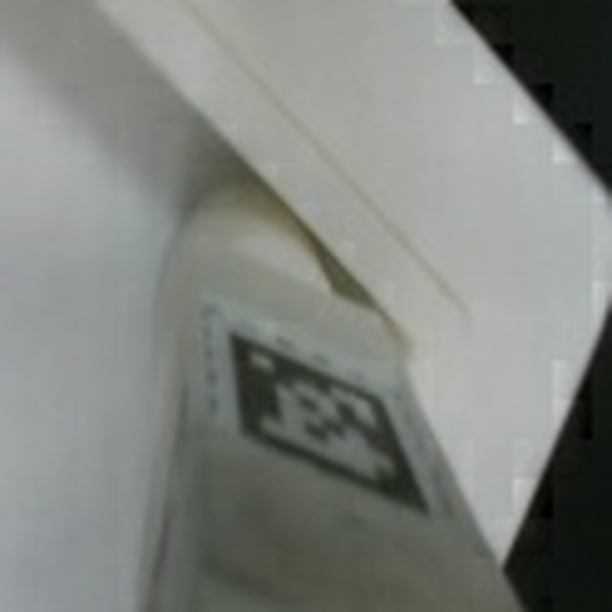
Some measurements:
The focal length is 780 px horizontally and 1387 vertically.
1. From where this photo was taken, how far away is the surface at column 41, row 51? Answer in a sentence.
The surface at column 41, row 51 lies at roughly 0.137 m from the camera.
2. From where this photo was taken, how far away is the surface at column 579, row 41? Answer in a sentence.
The surface at column 579, row 41 lies at roughly 0.156 m from the camera.
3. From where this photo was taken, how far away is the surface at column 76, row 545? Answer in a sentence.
The surface at column 76, row 545 lies at roughly 0.154 m from the camera.
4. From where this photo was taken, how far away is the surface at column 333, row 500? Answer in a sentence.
The surface at column 333, row 500 lies at roughly 0.071 m from the camera.
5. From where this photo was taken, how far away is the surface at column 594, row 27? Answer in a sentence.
The surface at column 594, row 27 lies at roughly 0.156 m from the camera.
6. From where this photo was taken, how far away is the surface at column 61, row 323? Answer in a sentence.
The surface at column 61, row 323 lies at roughly 0.146 m from the camera.
